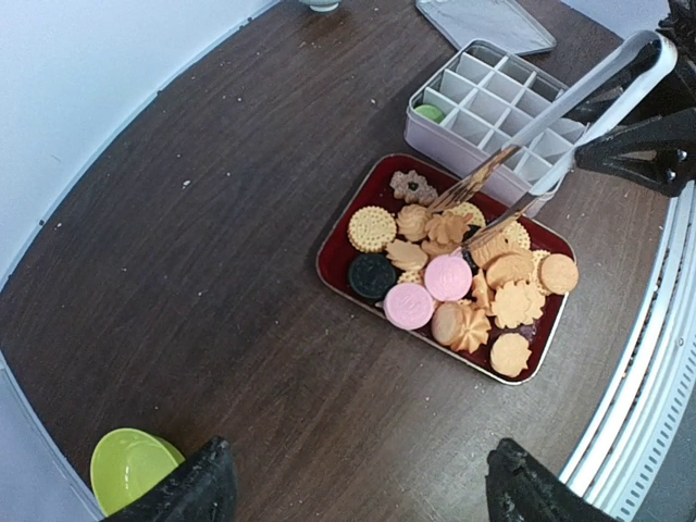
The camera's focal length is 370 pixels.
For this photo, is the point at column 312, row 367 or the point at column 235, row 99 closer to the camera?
The point at column 312, row 367.
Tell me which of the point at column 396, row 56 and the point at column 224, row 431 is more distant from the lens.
The point at column 396, row 56.
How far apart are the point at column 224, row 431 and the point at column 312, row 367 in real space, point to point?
About 11.0 cm.
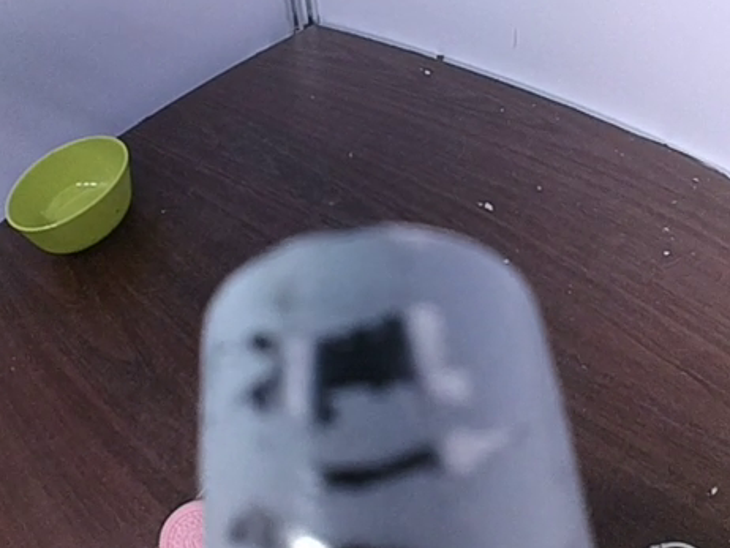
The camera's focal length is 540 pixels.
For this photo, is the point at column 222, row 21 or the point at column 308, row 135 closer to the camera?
The point at column 308, row 135.
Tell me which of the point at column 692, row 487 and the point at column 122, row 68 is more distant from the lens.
The point at column 122, row 68.
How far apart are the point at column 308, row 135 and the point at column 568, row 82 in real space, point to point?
About 26.5 cm.
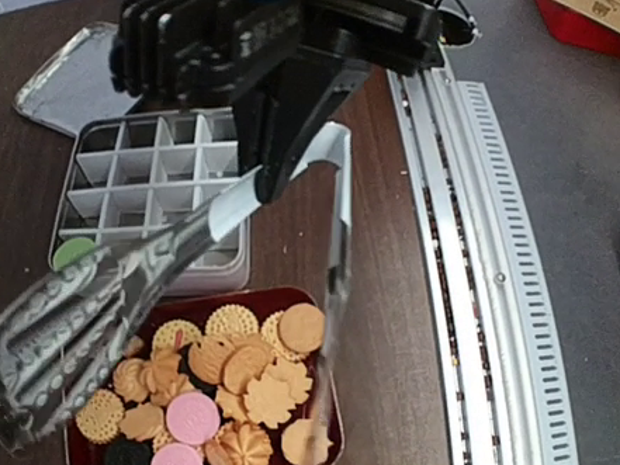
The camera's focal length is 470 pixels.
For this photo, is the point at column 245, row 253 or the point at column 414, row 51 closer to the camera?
The point at column 414, row 51.
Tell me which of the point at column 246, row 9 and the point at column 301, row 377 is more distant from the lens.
The point at column 301, row 377.
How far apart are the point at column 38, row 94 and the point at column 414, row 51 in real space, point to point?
About 58.8 cm.
